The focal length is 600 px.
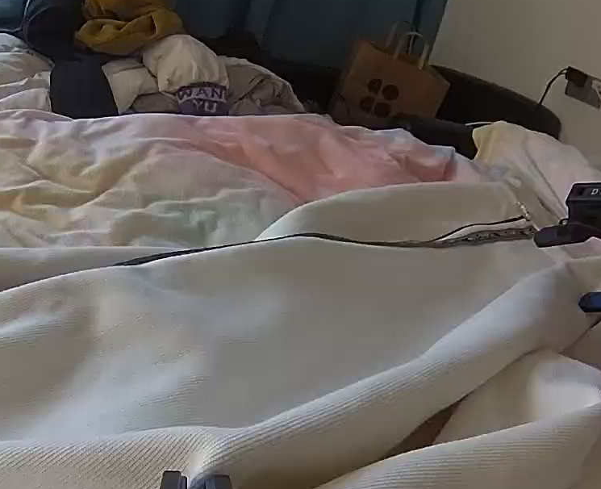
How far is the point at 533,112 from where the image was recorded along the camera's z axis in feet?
5.580

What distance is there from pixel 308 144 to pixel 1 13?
94.5 cm

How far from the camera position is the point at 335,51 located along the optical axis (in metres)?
1.915

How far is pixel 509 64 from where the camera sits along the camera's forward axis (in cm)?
187.1

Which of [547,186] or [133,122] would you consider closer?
[133,122]

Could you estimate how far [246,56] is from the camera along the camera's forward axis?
1411 mm

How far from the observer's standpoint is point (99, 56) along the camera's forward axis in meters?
1.116

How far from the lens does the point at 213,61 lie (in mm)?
1156

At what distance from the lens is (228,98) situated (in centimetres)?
118.5

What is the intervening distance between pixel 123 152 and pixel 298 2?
1456mm

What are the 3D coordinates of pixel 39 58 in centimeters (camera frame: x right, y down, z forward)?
(-51.0, -39.7, 110.5)

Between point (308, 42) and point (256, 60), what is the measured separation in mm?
485

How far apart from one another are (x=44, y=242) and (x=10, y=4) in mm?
1094

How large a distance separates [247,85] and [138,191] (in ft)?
2.711

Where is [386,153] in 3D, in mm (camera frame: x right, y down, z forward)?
(96, -102, 662)

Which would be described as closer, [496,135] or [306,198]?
[306,198]

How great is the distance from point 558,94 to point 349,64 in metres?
0.655

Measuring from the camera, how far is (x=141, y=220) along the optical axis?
0.414 metres

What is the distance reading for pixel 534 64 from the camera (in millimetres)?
1786

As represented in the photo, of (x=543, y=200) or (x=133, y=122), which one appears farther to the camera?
(x=543, y=200)

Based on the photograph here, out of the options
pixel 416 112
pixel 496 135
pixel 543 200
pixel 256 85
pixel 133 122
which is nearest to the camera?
pixel 133 122

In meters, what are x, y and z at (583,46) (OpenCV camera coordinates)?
(0.877, -0.626, 1.629)

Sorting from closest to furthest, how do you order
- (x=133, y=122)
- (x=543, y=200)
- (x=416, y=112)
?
(x=133, y=122) → (x=543, y=200) → (x=416, y=112)
